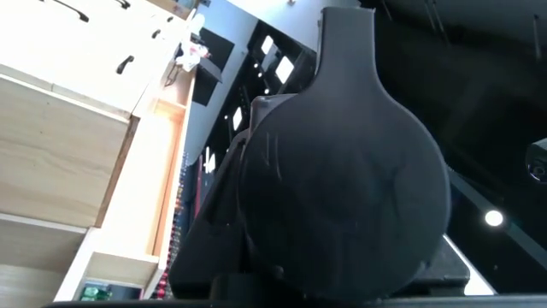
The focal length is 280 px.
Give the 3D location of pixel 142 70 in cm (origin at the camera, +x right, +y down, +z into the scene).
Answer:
(-35.4, -22.2, 75.3)

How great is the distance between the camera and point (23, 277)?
0.625m

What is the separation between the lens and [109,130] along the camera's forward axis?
21.24 inches

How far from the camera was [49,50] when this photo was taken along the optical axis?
0.580 metres

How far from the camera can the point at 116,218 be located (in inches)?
33.44

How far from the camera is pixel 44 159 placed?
0.544 m

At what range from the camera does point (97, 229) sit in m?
0.629

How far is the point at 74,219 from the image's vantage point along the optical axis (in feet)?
2.017

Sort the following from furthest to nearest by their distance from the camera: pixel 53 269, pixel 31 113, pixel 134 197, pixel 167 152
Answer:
pixel 167 152
pixel 134 197
pixel 53 269
pixel 31 113

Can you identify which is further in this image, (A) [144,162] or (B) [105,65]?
(A) [144,162]

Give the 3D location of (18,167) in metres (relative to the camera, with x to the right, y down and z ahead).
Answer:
(-0.501, 0.030, 0.543)

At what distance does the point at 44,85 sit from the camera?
19.33 inches

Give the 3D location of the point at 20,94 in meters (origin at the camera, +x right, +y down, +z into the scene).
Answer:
(-0.441, -0.101, 0.483)

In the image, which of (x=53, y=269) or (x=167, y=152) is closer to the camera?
(x=53, y=269)

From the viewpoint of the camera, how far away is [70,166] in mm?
558

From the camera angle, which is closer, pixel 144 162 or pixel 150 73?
pixel 150 73

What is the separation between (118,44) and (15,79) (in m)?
0.402

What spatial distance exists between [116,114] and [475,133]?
3337 mm

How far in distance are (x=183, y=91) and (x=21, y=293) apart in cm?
117.0

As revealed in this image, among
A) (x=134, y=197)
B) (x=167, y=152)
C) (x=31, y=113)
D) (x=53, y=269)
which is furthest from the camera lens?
(x=167, y=152)

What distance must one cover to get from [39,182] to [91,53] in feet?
1.067

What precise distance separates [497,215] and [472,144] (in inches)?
35.13

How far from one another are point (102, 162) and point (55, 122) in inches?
4.32
